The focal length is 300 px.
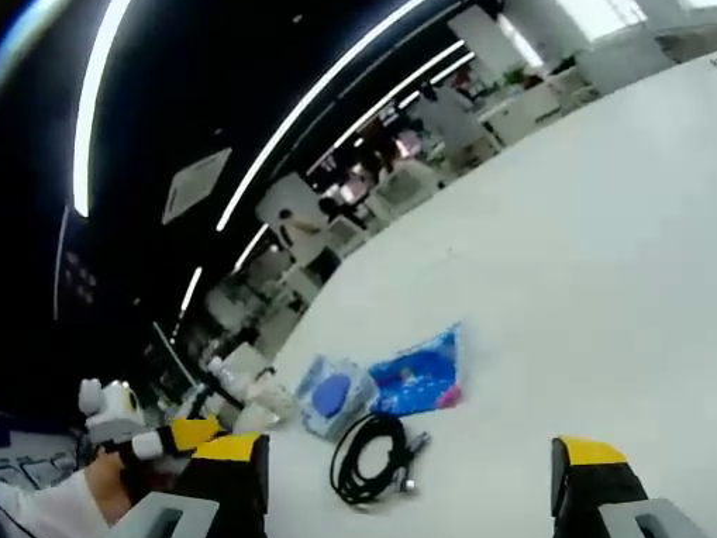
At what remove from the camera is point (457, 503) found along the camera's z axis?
0.530ft

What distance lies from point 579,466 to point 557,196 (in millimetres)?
461

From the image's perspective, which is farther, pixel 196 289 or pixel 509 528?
pixel 196 289

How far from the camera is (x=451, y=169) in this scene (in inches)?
107.64

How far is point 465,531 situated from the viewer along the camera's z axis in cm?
13.6

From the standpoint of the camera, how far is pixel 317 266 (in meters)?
3.672

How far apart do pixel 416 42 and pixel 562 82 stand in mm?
3409

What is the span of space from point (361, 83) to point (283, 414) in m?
5.663

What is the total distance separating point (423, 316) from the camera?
17.12 inches

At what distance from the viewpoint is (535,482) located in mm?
131

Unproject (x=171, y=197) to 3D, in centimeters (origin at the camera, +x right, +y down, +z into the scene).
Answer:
(-207.4, -81.5, 274.0)

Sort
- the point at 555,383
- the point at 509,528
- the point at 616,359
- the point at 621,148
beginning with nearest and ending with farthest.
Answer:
the point at 509,528 < the point at 616,359 < the point at 555,383 < the point at 621,148

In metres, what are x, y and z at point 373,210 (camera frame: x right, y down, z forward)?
(0.195, -0.783, 3.939)

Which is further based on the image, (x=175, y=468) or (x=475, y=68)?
(x=475, y=68)

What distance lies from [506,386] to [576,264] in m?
0.159

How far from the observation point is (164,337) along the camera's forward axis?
0.754 meters

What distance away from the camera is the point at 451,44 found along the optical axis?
4.271 metres
